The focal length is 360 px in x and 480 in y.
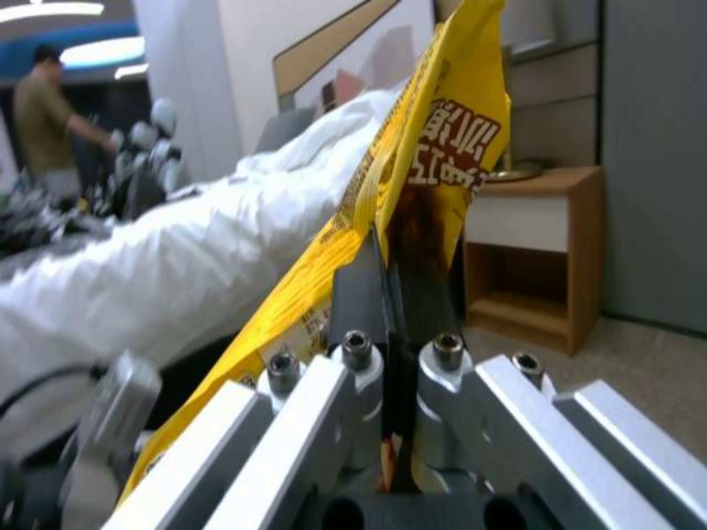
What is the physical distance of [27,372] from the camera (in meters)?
0.602

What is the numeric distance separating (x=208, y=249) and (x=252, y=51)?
8.829ft

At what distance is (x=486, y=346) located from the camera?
1290 mm

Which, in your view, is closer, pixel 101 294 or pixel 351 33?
pixel 101 294

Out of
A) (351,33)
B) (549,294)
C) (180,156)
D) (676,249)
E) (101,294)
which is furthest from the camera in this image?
(180,156)

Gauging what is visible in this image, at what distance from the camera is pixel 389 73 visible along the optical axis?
5.862 feet

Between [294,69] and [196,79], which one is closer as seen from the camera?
[294,69]

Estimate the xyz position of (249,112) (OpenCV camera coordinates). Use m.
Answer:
(-0.978, -1.078, 3.362)

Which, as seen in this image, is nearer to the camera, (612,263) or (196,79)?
(612,263)

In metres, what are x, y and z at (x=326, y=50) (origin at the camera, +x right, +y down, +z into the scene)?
(-0.163, -0.989, 2.185)

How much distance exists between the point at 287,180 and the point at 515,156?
0.974 metres

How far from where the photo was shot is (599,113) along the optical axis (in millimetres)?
1198

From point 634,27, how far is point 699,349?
76.1 centimetres

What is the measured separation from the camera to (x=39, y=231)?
0.872m

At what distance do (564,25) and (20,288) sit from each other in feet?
5.157

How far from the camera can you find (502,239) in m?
1.230

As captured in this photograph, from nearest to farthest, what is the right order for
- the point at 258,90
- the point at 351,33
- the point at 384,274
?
the point at 384,274 → the point at 351,33 → the point at 258,90

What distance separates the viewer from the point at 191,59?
3281mm

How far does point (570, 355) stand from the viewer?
3.790ft

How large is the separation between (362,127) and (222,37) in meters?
2.813

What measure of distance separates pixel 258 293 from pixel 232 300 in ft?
0.229

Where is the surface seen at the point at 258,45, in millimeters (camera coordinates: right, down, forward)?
(-791, -1376, 2963)

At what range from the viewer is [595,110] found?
47.47 inches
